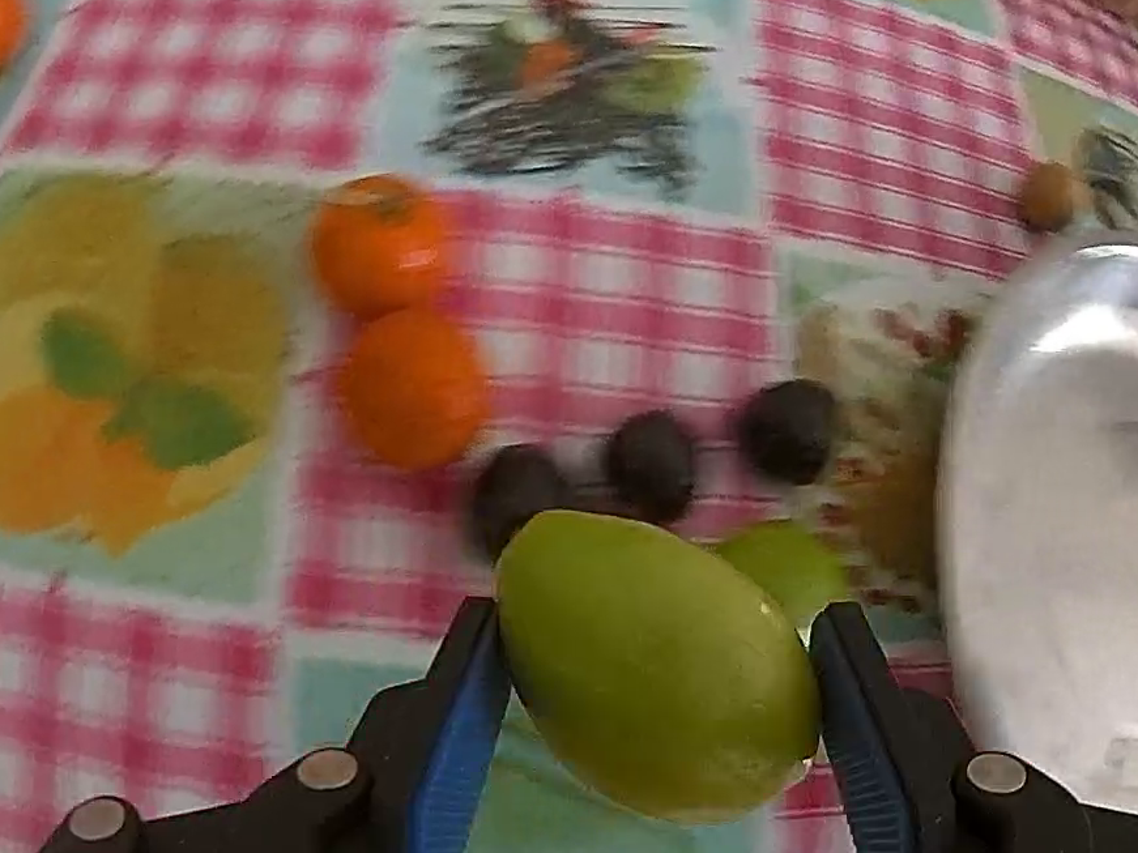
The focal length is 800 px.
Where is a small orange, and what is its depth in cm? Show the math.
Location: (409, 379)
Edge pixels: (388, 314), (438, 465)
Apparent span = √((438 − 388)² + (465 − 314)²) = 159 px
Actual span ≈ 3.5 cm
Distance = focal length × actual span ÷ apparent span = 800 × 3.5 ÷ 159 = 17.6 cm
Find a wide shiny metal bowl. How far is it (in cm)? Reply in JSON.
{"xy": [1134, 456], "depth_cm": 25.9}
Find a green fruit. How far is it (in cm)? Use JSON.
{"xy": [655, 669], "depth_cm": 10.1}
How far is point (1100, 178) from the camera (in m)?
0.304
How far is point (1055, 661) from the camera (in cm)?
22.2
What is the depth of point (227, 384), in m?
0.185
